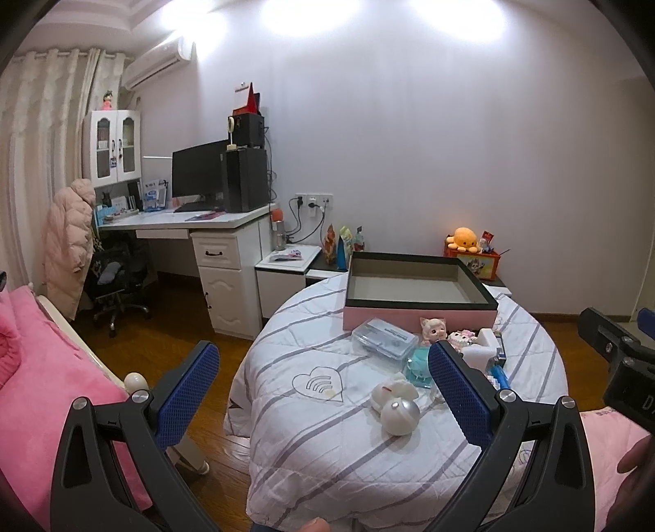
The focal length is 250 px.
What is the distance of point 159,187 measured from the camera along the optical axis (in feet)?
5.923

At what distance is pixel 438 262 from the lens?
583 mm

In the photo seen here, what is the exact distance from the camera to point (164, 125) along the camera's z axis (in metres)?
1.609

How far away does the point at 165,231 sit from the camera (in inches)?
50.45

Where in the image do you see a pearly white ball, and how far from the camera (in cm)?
(399, 418), 21.7 cm

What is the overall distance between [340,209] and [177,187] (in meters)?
1.218

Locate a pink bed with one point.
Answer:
[45, 393]

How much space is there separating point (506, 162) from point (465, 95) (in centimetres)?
49.1

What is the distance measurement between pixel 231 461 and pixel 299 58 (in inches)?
86.68

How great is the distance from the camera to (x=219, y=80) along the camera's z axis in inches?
54.21

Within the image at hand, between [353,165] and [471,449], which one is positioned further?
[353,165]

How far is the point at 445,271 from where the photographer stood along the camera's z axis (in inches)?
22.92

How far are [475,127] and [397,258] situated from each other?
4.106 ft

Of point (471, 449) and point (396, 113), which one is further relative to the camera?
point (396, 113)

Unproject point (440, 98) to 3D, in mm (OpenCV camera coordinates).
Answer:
(716, -1028, 1137)

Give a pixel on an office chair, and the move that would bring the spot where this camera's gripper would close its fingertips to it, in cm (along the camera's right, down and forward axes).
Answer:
(119, 282), offset (-141.8, 5.9, 122.3)

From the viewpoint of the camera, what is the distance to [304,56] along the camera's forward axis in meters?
1.209

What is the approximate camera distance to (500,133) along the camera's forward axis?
3.610ft

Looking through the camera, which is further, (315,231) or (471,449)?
(315,231)

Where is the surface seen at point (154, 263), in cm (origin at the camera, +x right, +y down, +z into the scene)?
(-173.7, -6.6, 221.1)
